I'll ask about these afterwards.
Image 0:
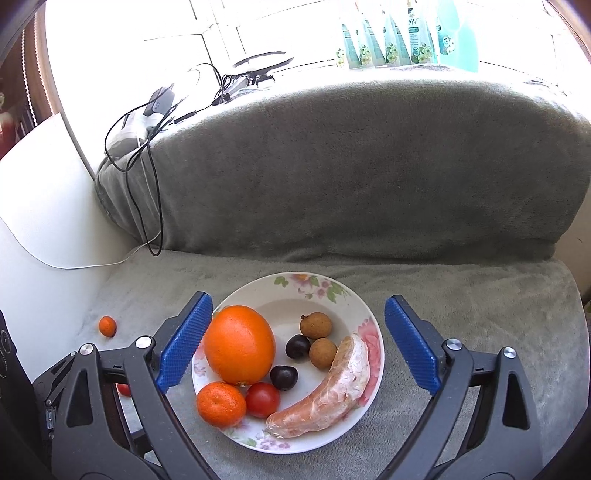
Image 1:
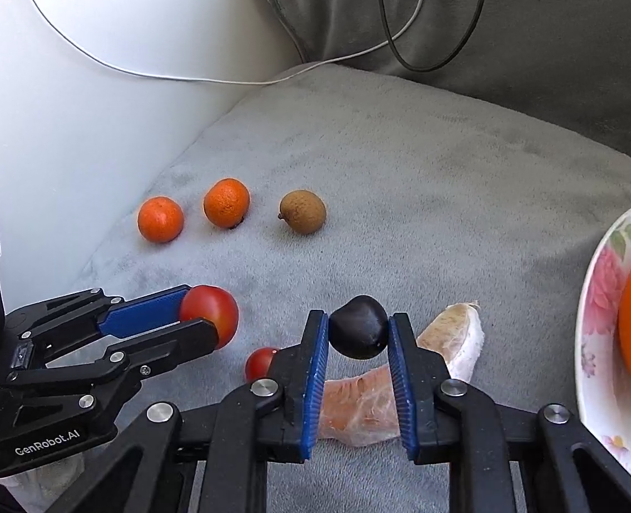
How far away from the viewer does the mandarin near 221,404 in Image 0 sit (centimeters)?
12.9 cm

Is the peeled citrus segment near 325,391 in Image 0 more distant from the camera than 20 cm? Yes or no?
No

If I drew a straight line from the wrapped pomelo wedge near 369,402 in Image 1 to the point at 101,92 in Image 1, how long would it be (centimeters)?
34.5 cm

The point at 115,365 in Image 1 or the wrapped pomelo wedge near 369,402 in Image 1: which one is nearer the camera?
The point at 115,365 in Image 1

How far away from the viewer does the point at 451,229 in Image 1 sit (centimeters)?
18.8 cm

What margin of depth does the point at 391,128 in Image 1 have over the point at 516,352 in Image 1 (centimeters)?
10.9 cm

